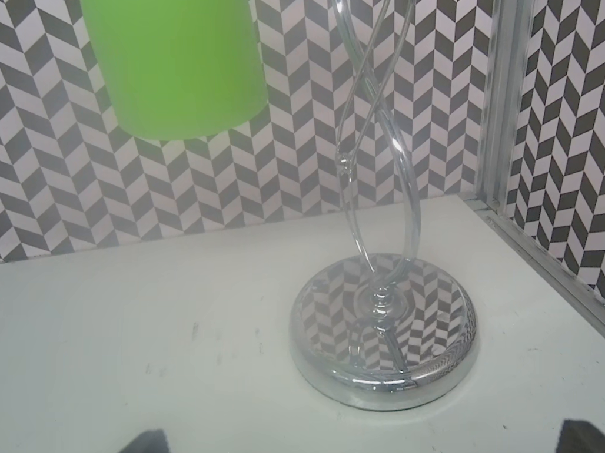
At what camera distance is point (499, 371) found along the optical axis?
28.6cm

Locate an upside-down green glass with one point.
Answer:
[166,0]

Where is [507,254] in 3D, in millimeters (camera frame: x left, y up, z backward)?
(-217, -26, -411)

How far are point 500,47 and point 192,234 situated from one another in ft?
1.380

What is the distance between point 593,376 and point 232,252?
1.082 feet

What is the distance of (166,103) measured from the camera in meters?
0.195

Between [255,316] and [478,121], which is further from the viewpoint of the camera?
[478,121]

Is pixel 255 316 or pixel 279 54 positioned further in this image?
pixel 279 54

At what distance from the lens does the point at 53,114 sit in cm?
43.9

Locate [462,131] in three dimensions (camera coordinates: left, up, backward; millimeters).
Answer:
(-210, 117, -506)

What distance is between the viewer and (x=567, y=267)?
16.93 inches

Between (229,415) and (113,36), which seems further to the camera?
(229,415)

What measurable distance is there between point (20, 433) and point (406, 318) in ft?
0.896

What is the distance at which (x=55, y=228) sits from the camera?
484mm

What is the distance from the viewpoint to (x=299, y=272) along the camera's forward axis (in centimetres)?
39.4

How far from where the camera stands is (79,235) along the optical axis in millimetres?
491

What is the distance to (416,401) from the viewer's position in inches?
10.42

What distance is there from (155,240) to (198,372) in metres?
0.249

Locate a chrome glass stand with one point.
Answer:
[383,336]
